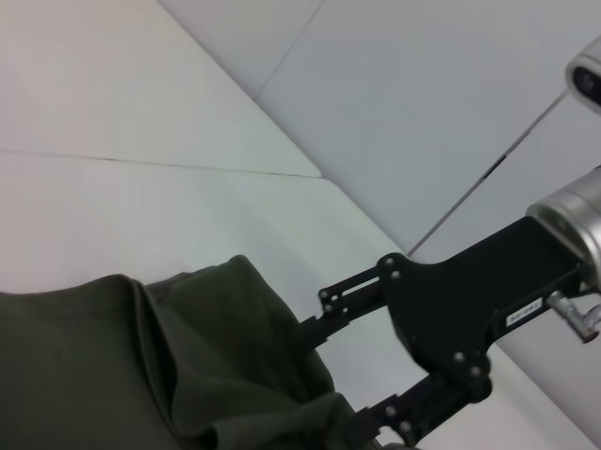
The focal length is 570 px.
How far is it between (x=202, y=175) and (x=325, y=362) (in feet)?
0.831

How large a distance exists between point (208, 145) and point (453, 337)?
48.5 centimetres

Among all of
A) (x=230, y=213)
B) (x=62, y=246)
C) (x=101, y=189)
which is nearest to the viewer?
(x=62, y=246)

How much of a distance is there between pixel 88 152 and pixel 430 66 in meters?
0.530

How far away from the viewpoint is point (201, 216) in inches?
21.60

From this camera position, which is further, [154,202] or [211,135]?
[211,135]

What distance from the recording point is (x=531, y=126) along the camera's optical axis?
2.555 feet

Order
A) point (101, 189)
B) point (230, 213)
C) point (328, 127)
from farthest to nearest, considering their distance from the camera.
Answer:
point (328, 127), point (230, 213), point (101, 189)

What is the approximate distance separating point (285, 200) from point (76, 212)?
333 millimetres

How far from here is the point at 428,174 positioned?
0.850 m

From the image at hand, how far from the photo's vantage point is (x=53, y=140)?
1.599 ft

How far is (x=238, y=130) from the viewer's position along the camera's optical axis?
2.684 feet

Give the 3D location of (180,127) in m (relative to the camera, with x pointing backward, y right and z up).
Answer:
(-0.694, -0.137, 0.123)

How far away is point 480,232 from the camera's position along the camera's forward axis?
81.9cm

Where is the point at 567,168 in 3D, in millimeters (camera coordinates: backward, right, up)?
(-760, 360, 80)

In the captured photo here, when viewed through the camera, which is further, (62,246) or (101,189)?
(101,189)

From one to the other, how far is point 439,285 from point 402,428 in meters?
0.075

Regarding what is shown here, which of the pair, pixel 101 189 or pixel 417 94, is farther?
pixel 417 94

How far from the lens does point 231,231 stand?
564 mm

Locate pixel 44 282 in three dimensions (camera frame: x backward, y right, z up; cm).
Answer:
(-35.4, -15.3, -3.3)

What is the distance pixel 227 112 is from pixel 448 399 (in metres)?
0.654

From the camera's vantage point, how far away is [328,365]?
488 millimetres

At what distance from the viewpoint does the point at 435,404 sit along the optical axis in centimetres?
27.2
